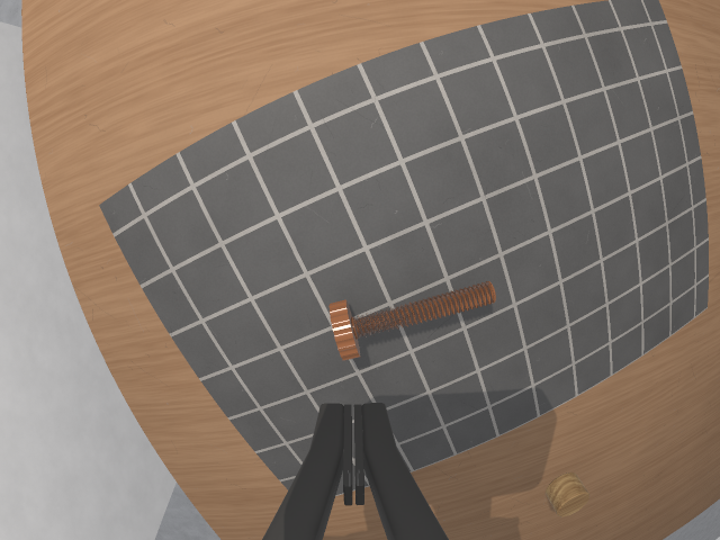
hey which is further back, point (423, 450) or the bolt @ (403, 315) Point (423, 450)
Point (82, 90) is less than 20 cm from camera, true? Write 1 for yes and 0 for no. 1
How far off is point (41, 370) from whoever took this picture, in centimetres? 39.7 cm
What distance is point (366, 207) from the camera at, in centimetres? 14.7 cm
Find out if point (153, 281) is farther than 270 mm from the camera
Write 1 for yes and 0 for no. 0
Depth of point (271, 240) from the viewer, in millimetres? 149 mm
